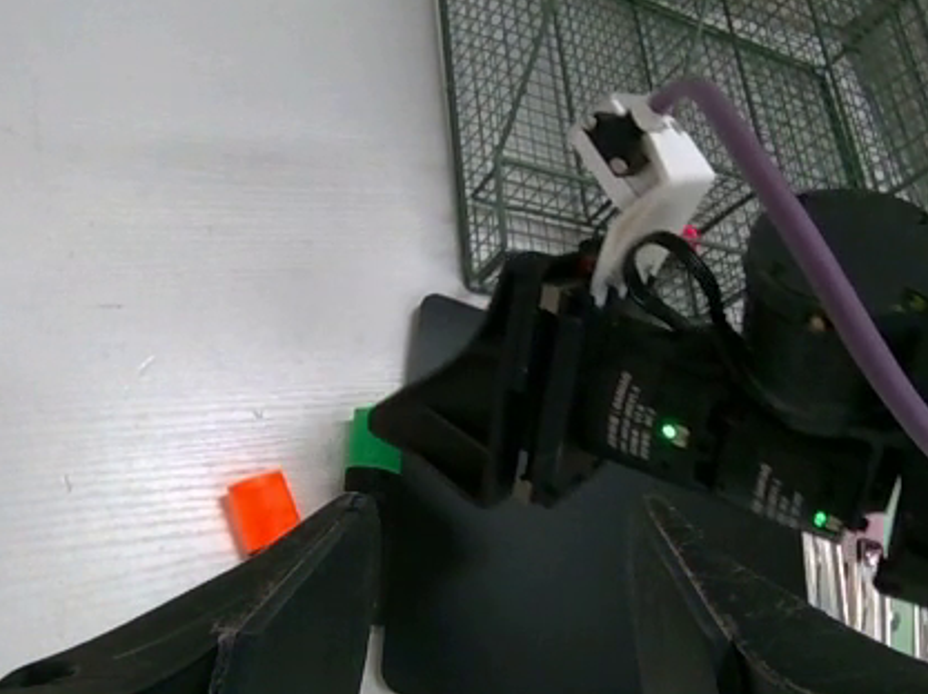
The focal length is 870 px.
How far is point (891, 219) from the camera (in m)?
0.253
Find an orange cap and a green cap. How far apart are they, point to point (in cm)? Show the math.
Orange cap: pixel (263, 512), depth ≈ 38.3 cm
Green cap: pixel (366, 452), depth ≈ 41.7 cm
Gap across the image ≈ 4.6 cm
Depth gap = 41.7 − 38.3 = 3.4 cm
Distance = √(gap across the image² + depth gap²) = √(4.6² + 3.4²) = 5.7 cm
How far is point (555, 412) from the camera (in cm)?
31.6
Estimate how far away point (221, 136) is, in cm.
46.0
